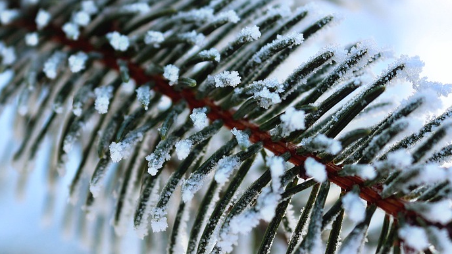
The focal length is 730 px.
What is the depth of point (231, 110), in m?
0.131
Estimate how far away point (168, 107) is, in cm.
13.6
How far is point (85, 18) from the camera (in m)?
0.145
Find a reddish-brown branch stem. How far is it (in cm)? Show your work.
Location: (230, 121)
Opposite edges: (25, 24), (405, 208)
Apparent size = sqrt((405 - 25)^2 + (208 - 24)^2) = 422 px
Physical size: about 7.5 cm
Distance = focal length * physical size / apparent size = 730 * 7.5 / 422 = 13.0 cm
